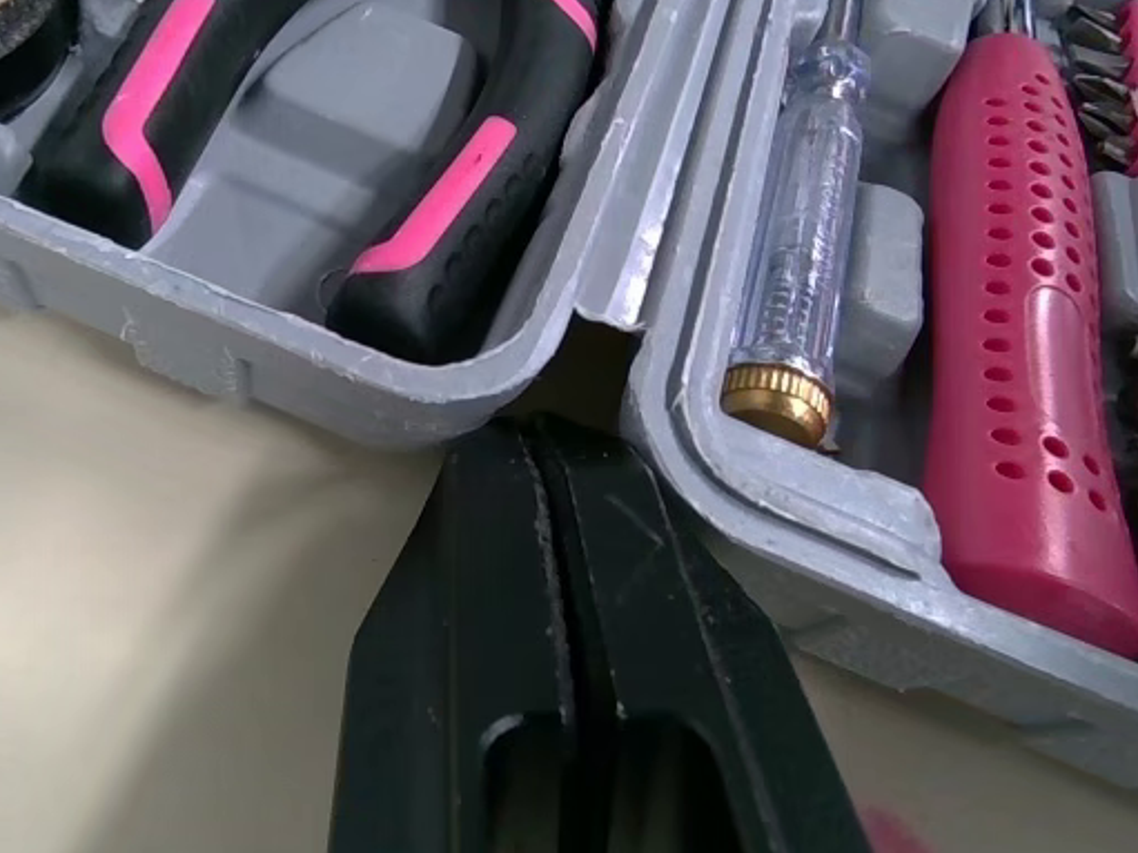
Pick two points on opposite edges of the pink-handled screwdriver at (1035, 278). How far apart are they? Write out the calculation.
Actual size ≈ 2.2 cm
Opposite edges: (929, 293), (1099, 270)
Size in the image = √((1099 - 929)² + (293 - 270)²) = 172 px
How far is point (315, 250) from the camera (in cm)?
10.2
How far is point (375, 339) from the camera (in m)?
0.087
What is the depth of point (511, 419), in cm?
8.8
